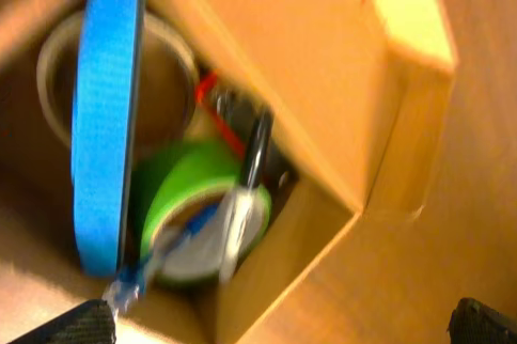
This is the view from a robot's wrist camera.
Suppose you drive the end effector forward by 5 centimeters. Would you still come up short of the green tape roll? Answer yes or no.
yes
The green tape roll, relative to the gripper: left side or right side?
left
